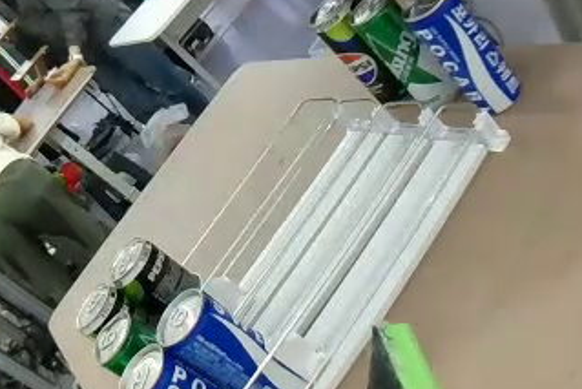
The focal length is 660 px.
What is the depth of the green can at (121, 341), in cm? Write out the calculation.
True size ≈ 5.1 cm
Edge pixels: (100, 363), (142, 322)
Size in pixels = √((142 - 100)² + (363 - 322)²) = 59 px
Depth = focal length · true size / size in pixels = 660 · 5.1 / 59 = 57.1 cm
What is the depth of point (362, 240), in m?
0.615
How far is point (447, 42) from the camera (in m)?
0.552
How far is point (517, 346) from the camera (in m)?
0.418
